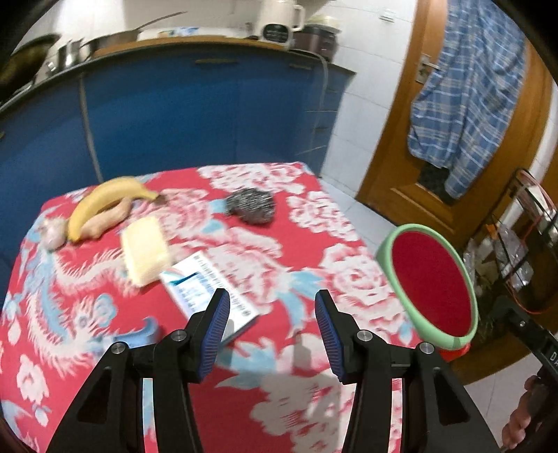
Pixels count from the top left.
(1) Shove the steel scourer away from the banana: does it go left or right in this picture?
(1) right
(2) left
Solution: (1) right
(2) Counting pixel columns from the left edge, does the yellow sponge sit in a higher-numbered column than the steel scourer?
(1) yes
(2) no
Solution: (2) no
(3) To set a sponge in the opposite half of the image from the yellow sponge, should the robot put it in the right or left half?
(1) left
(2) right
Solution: (2) right
